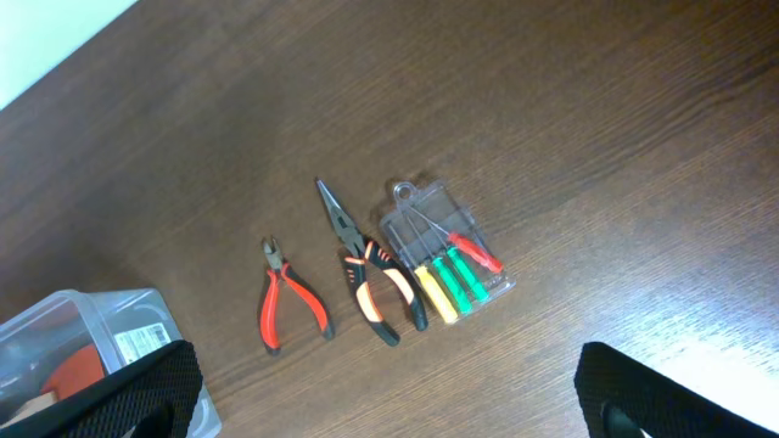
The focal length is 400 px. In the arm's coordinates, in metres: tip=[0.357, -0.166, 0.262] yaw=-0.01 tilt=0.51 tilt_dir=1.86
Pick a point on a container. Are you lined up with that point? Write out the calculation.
Container: at (119, 320)
Going straight down, the gripper lands at: (434, 274)
Error right in the picture ≈ -0.266 m
Error up in the picture ≈ -0.043 m
Picture right, in the arm's axes = (cos(yaw), sin(yaw)) = (cos(-0.01), sin(-0.01)) = (1.000, -0.010)
Picture up, in the arm's axes = (-sin(yaw), cos(yaw)) = (0.010, 1.000)
Move = error right · picture right + error up · picture up = -0.266 · (1.000, -0.010) + (-0.043) · (0.010, 1.000) = (-0.266, -0.040) m
New position = tip + move = (0.357, -0.166) + (-0.266, -0.040) = (0.091, -0.206) m
Length of the move = √((-0.266)² + (-0.040)²) = 0.269 m
Lined up (within 0.02 m)? 0.269 ≥ 0.02, so no
